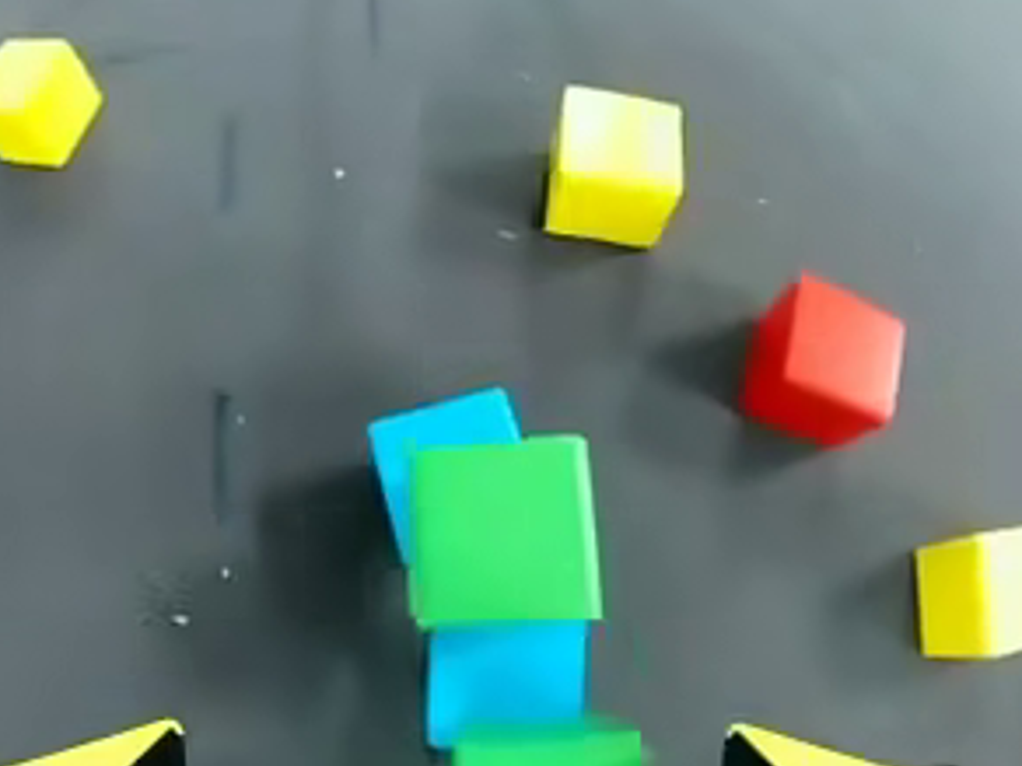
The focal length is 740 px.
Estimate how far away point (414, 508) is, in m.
0.119
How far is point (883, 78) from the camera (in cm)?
21.2
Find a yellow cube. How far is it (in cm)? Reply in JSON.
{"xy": [614, 169], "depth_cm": 16.5}
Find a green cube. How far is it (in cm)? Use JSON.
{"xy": [498, 512], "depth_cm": 11.8}
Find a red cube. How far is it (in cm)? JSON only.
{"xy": [824, 348], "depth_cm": 15.5}
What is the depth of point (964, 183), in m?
0.202
